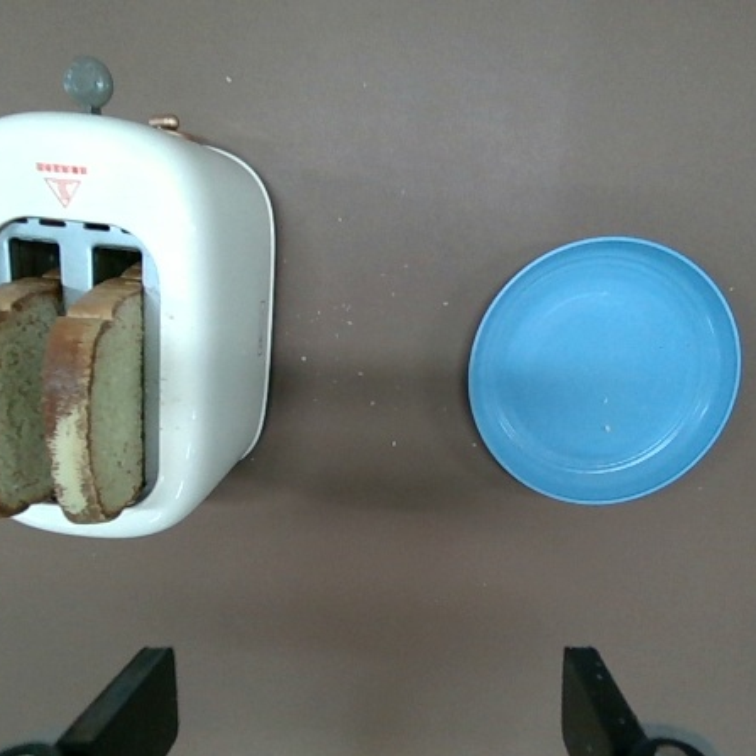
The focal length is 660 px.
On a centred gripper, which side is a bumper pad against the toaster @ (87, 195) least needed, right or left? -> Right.
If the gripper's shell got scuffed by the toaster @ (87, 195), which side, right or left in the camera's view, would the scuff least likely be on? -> Right.
